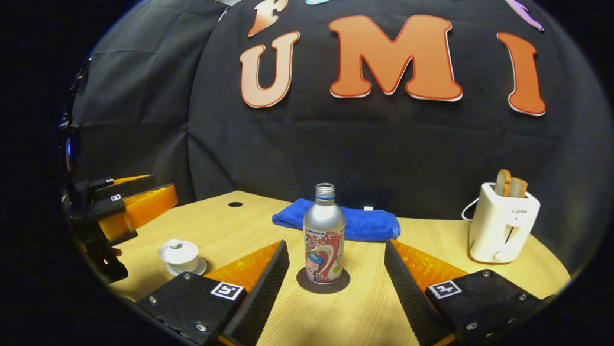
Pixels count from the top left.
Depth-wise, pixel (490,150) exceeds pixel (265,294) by 11 inches.
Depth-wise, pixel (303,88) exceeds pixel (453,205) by 5 inches.
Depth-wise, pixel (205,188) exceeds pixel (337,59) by 17 inches.
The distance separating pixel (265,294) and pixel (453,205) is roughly 24 inches.
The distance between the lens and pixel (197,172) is 37 inches.
